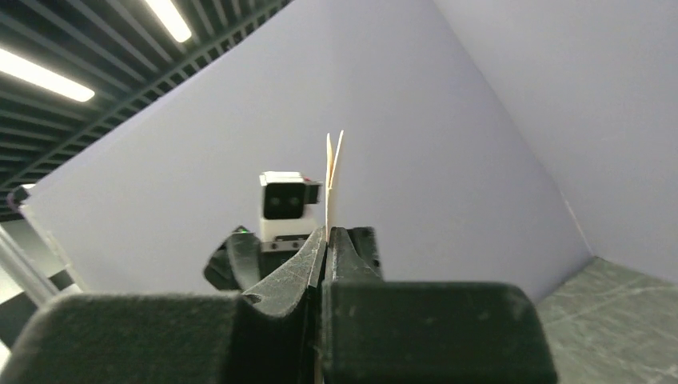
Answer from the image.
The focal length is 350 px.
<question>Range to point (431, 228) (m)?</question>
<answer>0.796 meters</answer>
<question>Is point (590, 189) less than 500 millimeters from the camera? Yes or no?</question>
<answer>No</answer>
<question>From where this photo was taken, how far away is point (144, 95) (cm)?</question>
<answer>320.5 centimeters</answer>
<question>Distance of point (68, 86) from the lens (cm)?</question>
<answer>251.5 centimeters</answer>
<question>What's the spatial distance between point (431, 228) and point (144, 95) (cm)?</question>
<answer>332.0 centimeters</answer>
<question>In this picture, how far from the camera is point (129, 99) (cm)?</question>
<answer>312.2 centimeters</answer>
